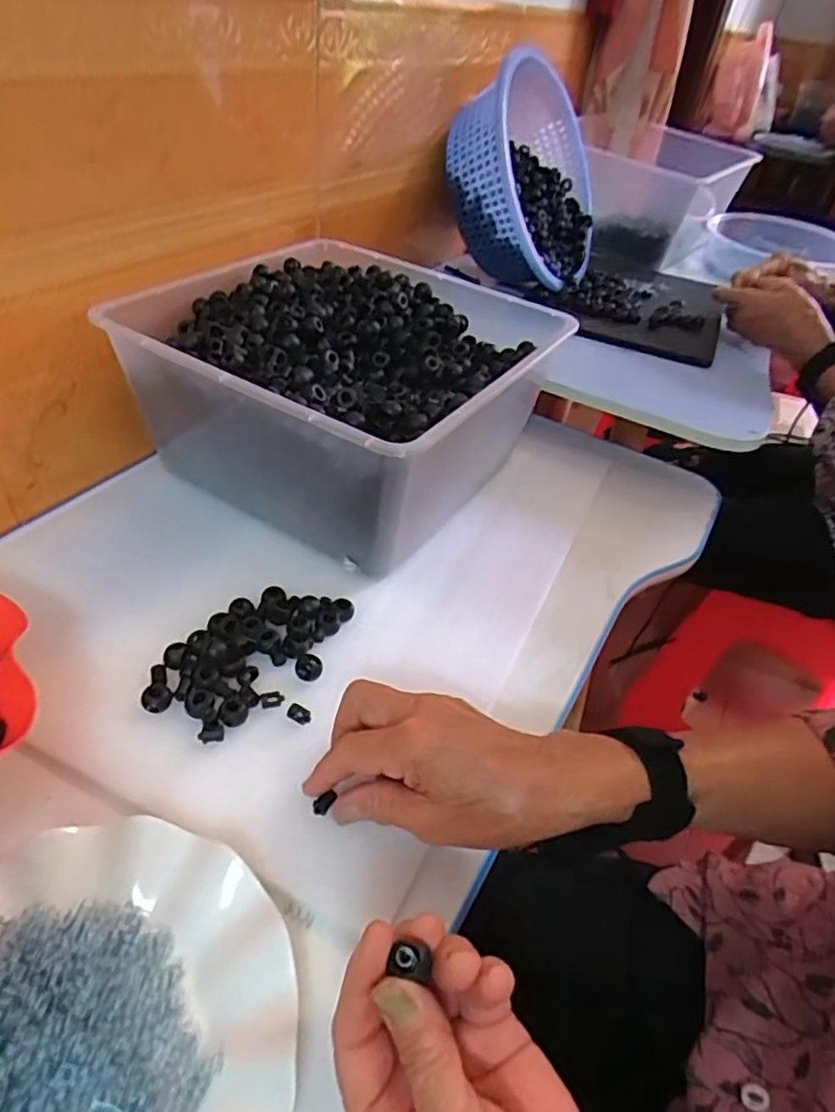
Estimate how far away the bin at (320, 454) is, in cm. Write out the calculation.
Edges: (93, 307), (471, 495)
Actual span ≈ 37.8 cm
Span in pixels = √((471 - 93)² + (495 - 307)²) = 422 px
Focal length ≈ 640 px
Distance = focal length · actual span / span in pixels = 640 · 37.8 / 422 = 57.3 cm
